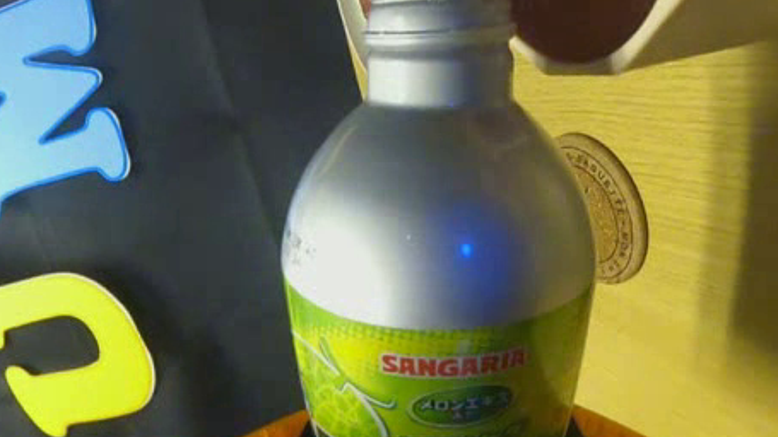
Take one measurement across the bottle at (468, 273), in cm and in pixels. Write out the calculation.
Real size ≈ 5.6 cm
Edges: (284, 273), (595, 273)
Size in pixels = 595 - 284 = 311 px
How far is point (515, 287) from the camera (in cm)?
8.8
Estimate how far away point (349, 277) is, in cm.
8.8
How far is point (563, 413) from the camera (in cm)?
11.2
